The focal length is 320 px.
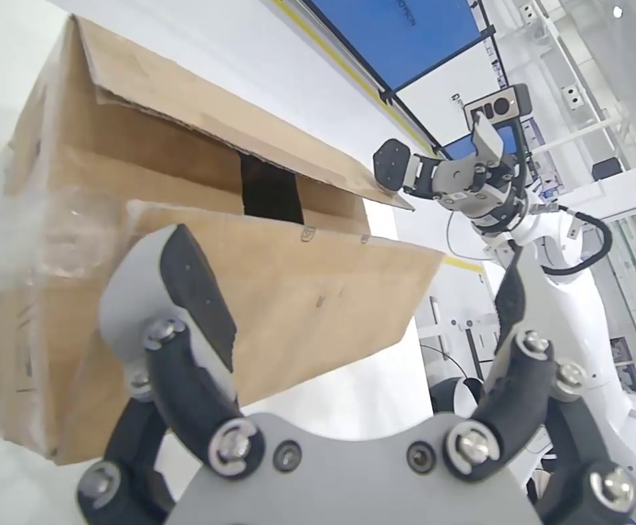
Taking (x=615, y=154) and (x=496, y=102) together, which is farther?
(x=615, y=154)

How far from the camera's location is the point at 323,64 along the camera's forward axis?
2292 mm

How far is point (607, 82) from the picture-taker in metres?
4.967

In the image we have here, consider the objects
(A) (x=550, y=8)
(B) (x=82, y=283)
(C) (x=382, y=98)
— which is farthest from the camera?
(A) (x=550, y=8)

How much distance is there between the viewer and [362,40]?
243.8cm

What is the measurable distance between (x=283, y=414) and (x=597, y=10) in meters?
8.416

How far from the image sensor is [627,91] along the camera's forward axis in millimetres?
4877

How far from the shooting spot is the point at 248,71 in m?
1.607

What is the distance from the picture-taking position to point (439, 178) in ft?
1.049

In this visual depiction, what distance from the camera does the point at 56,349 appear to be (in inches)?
5.68

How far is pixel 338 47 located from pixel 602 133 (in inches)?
234.92

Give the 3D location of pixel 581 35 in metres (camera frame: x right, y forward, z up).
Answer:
(5.005, 4.932, 4.335)

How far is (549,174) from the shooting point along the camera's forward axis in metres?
5.650

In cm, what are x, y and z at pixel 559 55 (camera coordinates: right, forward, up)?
(448.3, 498.0, 386.2)

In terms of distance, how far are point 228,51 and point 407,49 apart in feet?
5.829

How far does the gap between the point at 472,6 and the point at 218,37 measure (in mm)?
2026

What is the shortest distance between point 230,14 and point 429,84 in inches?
84.38

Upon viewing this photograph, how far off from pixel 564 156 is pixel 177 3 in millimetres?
7042

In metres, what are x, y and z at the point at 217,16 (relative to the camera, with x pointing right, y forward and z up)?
(-0.521, 1.526, 1.245)

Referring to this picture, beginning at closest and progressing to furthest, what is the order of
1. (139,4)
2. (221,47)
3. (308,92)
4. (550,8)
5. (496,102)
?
(496,102) → (139,4) → (221,47) → (308,92) → (550,8)

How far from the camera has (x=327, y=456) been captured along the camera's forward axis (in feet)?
0.222

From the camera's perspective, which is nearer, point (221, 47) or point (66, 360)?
point (66, 360)

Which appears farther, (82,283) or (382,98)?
(382,98)
